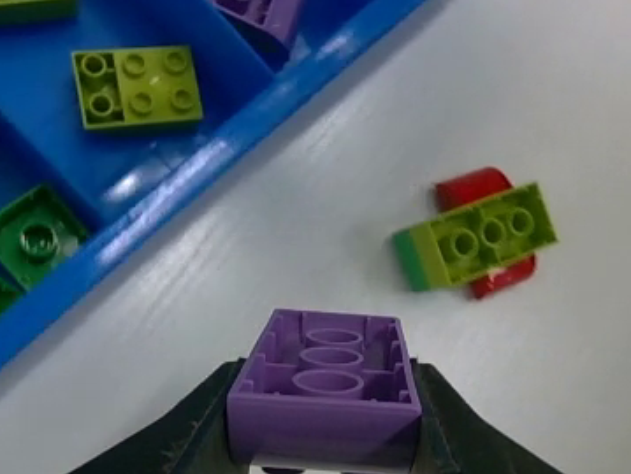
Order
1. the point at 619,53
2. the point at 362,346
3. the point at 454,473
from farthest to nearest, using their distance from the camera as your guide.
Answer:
1. the point at 619,53
2. the point at 362,346
3. the point at 454,473

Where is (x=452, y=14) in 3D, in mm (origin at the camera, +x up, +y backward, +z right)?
(117, -369, 73)

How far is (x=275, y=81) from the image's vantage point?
24.4cm

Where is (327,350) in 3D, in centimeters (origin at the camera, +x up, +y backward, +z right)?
(-2.4, -14.6, 0.3)

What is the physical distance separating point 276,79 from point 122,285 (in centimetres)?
11.5

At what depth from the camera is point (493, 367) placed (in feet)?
1.128

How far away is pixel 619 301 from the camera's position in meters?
0.374

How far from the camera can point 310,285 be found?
1.058 ft

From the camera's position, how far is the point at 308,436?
0.113 m

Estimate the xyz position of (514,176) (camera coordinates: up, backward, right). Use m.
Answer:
(0.032, -0.366, 0.106)

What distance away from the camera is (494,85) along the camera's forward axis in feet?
1.215

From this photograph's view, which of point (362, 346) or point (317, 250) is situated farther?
point (317, 250)

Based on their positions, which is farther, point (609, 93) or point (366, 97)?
point (609, 93)

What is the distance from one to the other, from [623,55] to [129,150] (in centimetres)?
28.7

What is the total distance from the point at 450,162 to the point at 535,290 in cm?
8.2

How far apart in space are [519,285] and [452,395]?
0.253 m

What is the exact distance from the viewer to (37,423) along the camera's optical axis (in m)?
0.280

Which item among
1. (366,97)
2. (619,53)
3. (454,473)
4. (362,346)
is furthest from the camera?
(619,53)

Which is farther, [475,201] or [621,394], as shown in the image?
[621,394]

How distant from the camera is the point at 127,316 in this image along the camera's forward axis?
29.7 cm

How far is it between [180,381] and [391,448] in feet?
0.658

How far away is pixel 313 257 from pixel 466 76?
0.131 metres

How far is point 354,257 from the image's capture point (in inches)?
13.05
